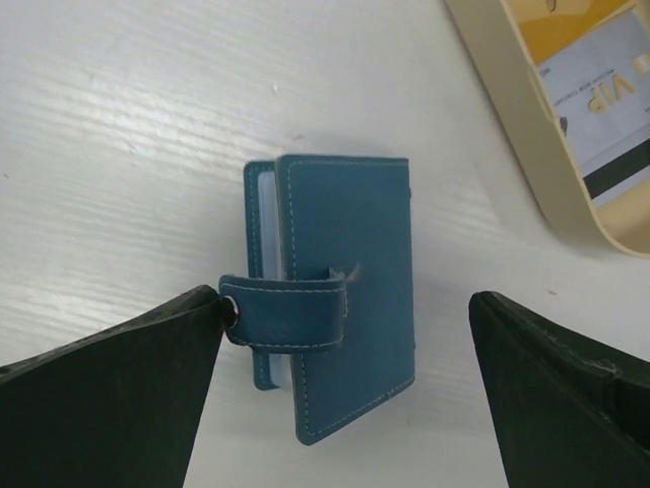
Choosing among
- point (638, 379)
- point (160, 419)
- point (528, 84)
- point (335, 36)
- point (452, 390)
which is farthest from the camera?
point (452, 390)

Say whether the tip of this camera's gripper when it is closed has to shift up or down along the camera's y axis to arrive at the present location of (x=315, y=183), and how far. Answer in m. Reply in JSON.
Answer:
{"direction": "up", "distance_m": 0.039}

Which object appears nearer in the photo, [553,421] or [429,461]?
[553,421]

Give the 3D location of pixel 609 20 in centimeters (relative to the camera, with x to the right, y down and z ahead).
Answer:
(14.4, -11.3, 20.9)

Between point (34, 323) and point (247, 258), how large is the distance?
0.10 meters

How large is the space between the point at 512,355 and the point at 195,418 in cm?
8.7

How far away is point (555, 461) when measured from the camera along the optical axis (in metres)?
0.09

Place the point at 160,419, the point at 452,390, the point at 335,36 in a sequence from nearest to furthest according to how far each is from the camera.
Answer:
the point at 160,419, the point at 335,36, the point at 452,390

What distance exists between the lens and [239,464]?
215mm

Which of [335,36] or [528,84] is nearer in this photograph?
[528,84]

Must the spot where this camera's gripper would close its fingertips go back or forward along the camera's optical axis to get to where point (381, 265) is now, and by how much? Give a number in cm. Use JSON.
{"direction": "forward", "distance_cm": 2.7}

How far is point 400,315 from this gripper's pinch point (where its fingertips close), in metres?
0.04

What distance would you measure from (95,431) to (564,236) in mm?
232

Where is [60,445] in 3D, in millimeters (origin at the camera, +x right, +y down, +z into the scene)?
(-40, 30, 68)

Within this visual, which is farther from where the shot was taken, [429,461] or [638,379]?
[429,461]

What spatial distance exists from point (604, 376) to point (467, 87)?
17.8cm

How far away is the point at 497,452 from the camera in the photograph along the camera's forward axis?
23.6cm

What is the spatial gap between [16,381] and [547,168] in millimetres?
203

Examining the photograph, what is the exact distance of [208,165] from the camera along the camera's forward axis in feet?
0.66

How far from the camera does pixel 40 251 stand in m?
0.19

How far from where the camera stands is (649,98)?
213mm

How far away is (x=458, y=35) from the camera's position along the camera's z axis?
21.2cm

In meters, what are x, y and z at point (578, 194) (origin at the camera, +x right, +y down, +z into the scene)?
(0.111, -0.022, 0.184)

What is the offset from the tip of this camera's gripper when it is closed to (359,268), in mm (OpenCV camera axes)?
(6, -8, 18)

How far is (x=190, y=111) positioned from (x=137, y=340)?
0.13 meters

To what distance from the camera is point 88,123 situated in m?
0.19

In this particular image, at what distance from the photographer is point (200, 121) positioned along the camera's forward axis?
0.20m
